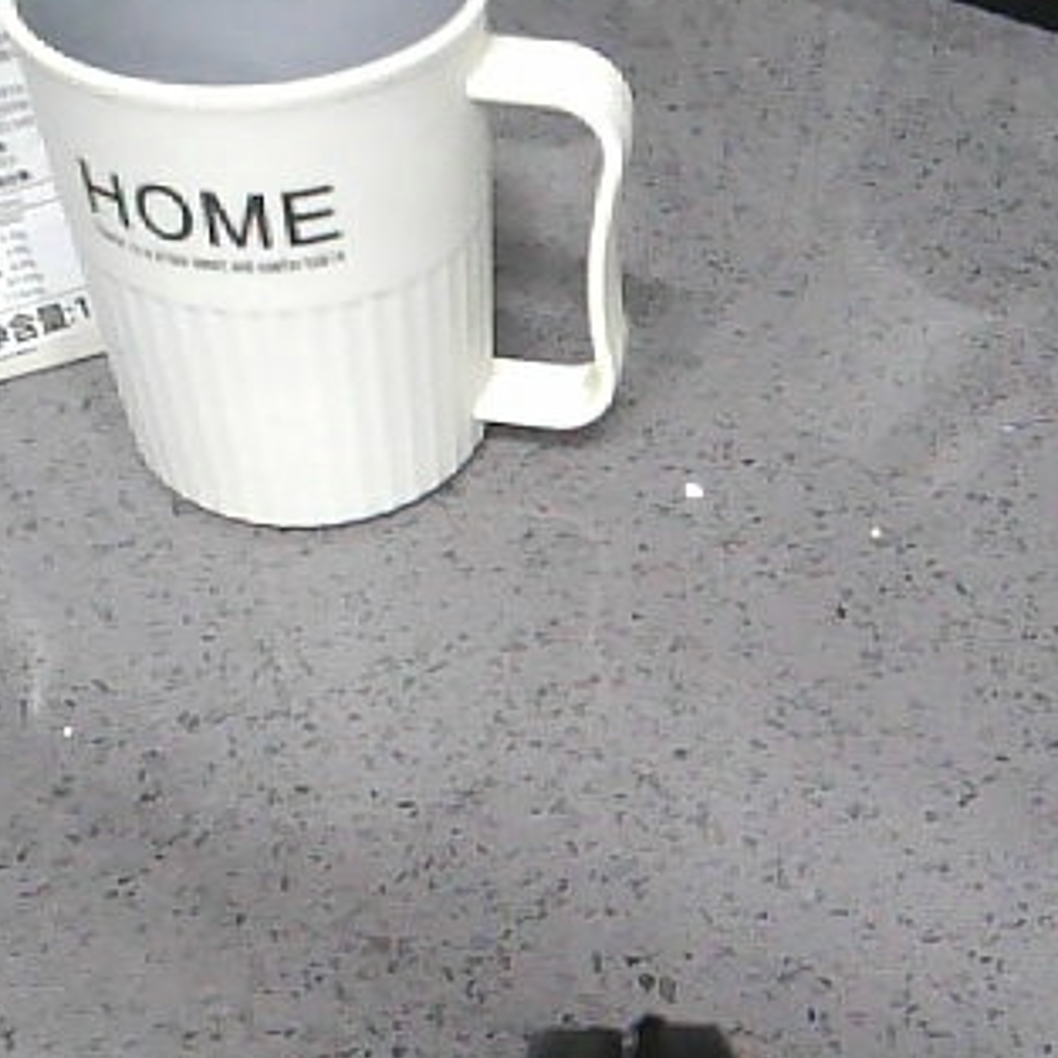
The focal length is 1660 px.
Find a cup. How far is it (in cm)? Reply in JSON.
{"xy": [268, 143], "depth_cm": 27.0}
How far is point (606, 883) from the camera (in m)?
0.28
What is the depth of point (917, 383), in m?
0.37
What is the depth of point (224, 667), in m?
0.31
